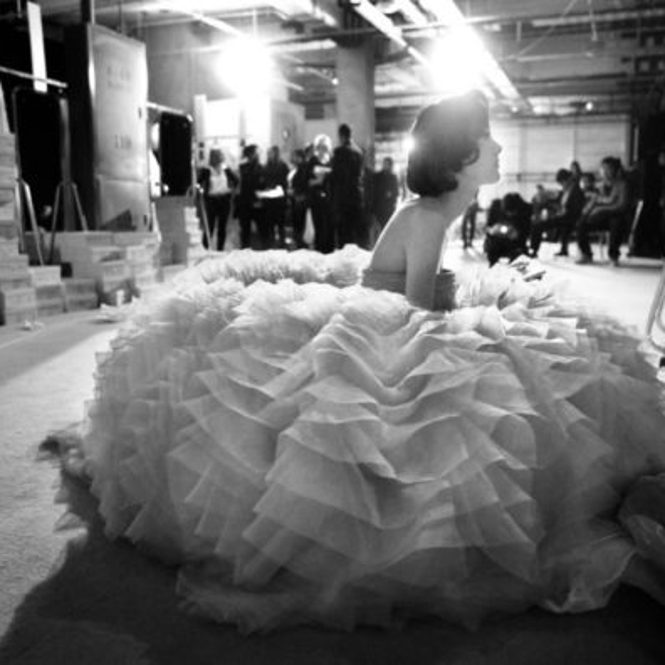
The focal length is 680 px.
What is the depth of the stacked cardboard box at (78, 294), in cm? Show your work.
Endpoints: (63, 294), (99, 294)
True size ≈ 30.1 cm
Size in pixels = 99 − 63 = 36 px
Depth = focal length × true size ÷ size in pixels = 680 × 30.1 ÷ 36 = 568.6 cm
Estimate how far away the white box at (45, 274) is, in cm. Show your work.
Endpoints: (30, 276), (61, 274)
True size ≈ 24.4 cm
Size in pixels = √((61 − 30)² + (276 − 274)²) = 31 px
Depth = focal length × true size ÷ size in pixels = 680 × 24.4 ÷ 31 = 535.2 cm
